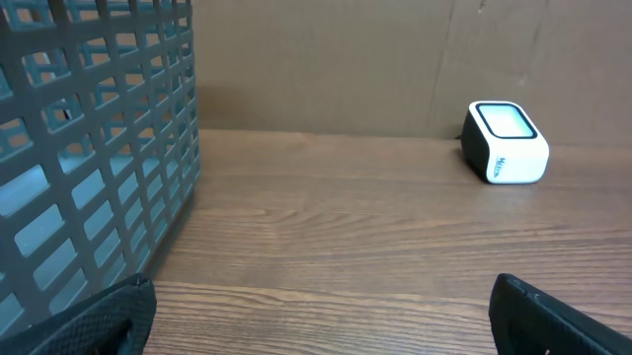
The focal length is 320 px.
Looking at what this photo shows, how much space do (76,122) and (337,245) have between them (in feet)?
0.853

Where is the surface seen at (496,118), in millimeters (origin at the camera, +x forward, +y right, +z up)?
(482, 271, 90)

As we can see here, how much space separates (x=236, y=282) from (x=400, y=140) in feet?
1.340

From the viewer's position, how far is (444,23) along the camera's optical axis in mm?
513

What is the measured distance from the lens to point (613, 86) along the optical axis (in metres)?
0.545

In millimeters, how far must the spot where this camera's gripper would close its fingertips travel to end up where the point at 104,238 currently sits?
169

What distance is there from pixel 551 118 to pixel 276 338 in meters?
0.610

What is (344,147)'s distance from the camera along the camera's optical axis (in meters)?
0.568

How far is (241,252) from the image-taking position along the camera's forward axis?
341 millimetres

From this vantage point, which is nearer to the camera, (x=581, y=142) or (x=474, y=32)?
(x=474, y=32)

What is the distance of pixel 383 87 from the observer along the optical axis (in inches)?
22.52

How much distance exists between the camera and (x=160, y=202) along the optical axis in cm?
28.8

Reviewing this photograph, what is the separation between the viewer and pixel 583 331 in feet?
0.204

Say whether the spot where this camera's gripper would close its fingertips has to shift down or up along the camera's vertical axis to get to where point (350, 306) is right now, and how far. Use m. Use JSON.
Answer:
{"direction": "down", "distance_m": 0.081}

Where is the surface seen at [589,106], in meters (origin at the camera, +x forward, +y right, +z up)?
(0.564, 0.483, 0.129)

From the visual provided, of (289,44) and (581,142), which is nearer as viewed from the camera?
(289,44)

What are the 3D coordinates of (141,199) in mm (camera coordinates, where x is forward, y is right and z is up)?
(246, -135, -17)

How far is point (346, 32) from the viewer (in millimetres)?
530

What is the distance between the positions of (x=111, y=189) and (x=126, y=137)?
38mm

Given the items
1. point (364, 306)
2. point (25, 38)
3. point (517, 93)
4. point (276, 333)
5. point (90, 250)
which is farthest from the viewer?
point (517, 93)

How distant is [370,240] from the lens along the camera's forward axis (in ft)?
1.187

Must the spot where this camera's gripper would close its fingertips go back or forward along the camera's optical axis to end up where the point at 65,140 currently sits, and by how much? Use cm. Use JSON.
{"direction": "forward", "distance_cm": 6.7}

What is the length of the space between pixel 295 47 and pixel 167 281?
1.371 feet

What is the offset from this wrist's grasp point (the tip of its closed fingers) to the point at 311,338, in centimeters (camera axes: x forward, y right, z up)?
(16.4, -0.3, -9.7)

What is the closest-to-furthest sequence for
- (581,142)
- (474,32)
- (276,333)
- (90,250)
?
(90,250), (276,333), (474,32), (581,142)

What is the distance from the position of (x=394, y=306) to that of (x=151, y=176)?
23.6 centimetres

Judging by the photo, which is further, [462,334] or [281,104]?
[281,104]
